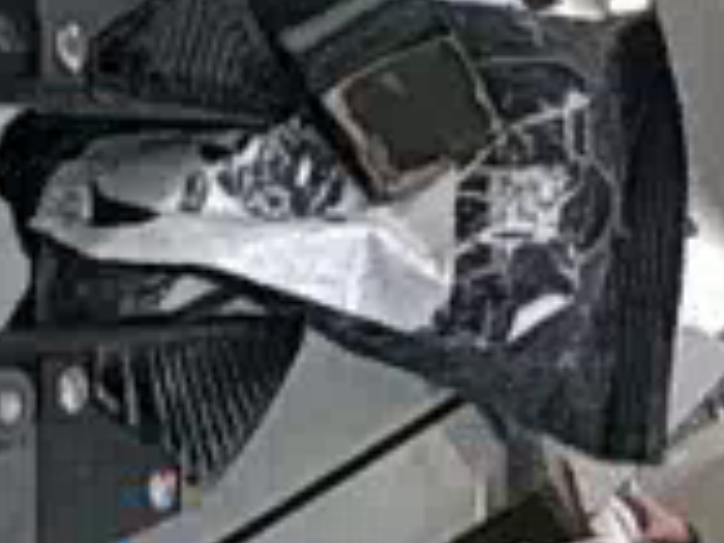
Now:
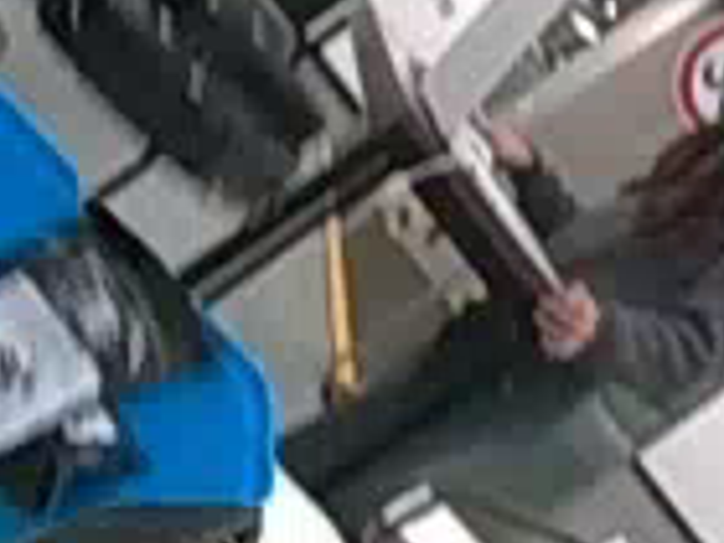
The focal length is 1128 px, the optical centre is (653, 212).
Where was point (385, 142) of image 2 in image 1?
[523, 513]
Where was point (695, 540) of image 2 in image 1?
out of view
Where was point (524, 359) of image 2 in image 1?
out of view
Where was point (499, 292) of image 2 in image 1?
out of view
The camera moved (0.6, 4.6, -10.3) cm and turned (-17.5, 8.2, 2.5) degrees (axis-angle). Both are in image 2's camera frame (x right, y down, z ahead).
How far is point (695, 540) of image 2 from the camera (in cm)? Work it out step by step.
In image 1: out of view, so can't triangulate
Estimated depth ≈ 984.5 cm
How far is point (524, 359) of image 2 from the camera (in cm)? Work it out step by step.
In image 1: out of view, so can't triangulate
Estimated depth ≈ 153.3 cm
